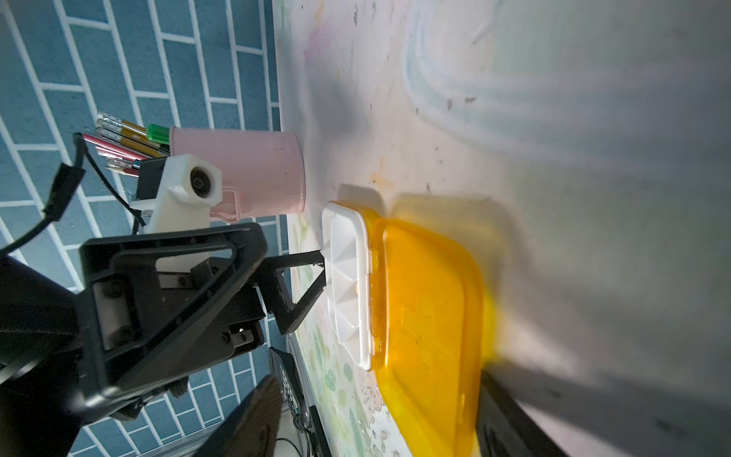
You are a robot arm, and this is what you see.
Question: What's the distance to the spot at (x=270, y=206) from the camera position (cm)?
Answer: Approx. 28.2 cm

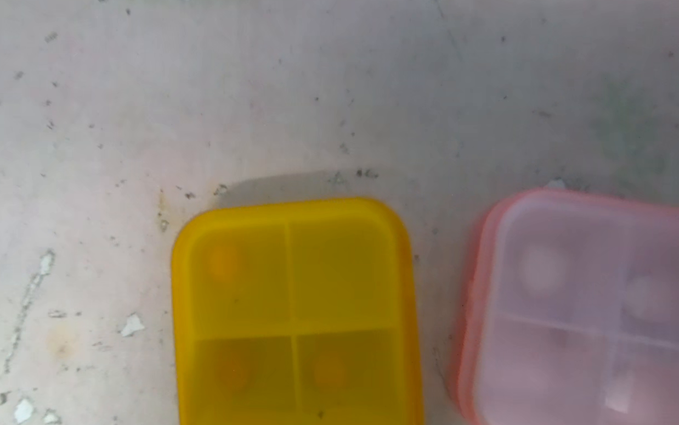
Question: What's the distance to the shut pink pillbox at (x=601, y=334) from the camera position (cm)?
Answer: Approx. 11.0 cm

